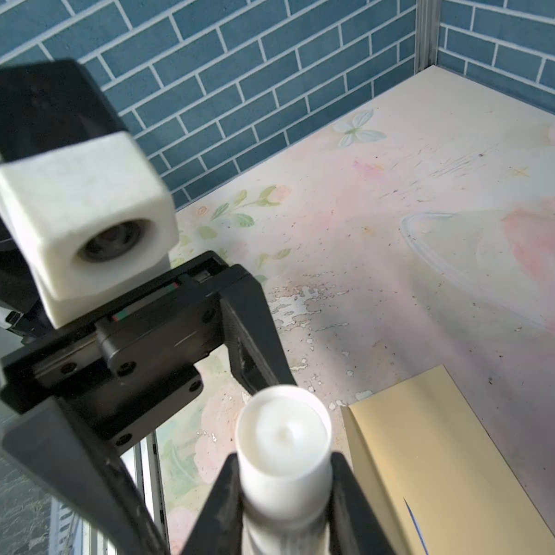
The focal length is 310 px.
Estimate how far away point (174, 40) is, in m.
0.512
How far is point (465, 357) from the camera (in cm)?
33.6
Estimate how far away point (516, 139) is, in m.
0.476
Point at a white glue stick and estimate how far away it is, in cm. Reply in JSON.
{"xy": [299, 480], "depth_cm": 6.6}
